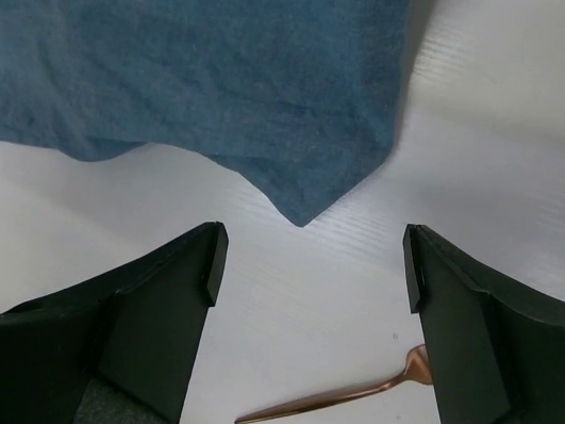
The thin copper utensil is on the left or the right of the end effector?
That's right.
Which way is the cloth at <243, 46> from the gripper, left or right?
It's left for the cloth at <243, 46>.
What is the forward (approach-axis) distance from the jaw tips to the cloth at <243, 46> in cm?
About 10.0 centimetres, forward only.
